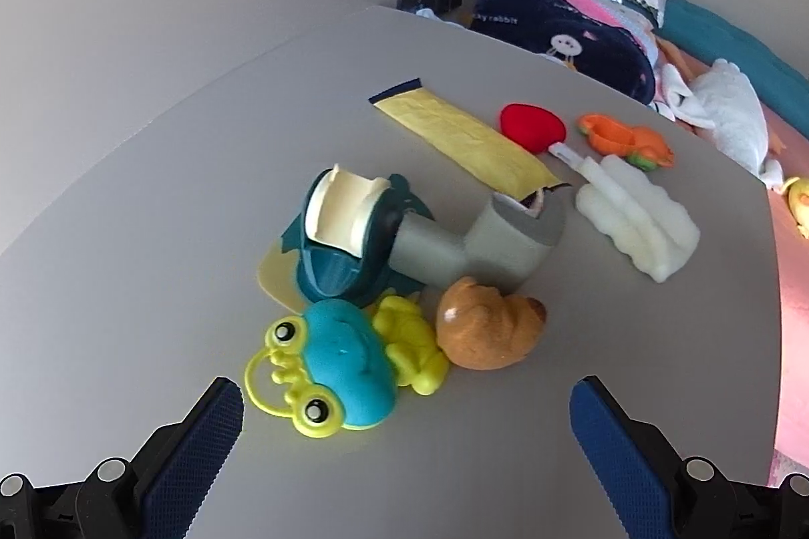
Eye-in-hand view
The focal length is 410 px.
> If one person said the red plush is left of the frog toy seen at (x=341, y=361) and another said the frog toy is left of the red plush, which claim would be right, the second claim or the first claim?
the second claim
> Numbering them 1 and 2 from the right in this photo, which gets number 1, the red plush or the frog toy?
the red plush
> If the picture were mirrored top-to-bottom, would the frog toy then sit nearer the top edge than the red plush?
yes
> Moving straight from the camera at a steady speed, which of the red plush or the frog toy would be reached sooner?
the frog toy
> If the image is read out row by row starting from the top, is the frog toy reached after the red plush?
yes
